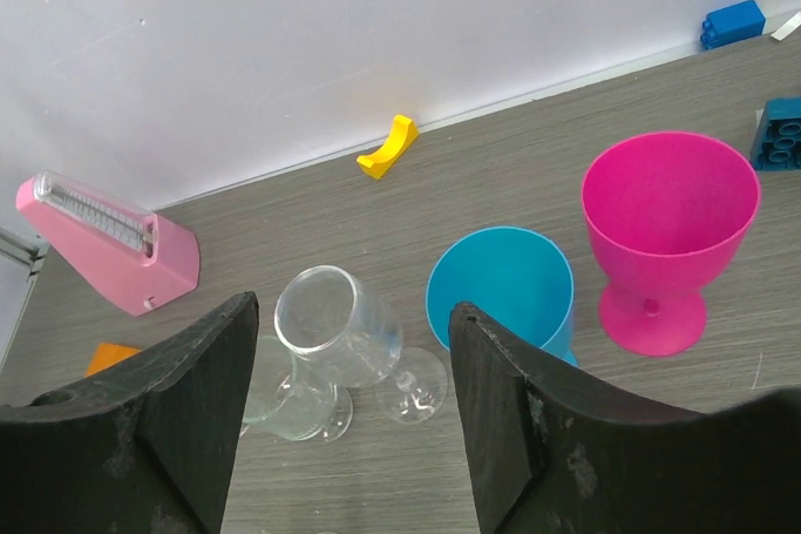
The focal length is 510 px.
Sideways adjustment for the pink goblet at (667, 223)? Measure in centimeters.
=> Looks like 20.5 cm to the right.
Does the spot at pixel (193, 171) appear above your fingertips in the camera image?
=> Yes.
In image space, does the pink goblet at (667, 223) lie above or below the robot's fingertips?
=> The pink goblet at (667, 223) appears above the robot's fingertips in the photo.
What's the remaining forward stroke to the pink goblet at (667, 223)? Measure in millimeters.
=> The pink goblet at (667, 223): 144 mm.
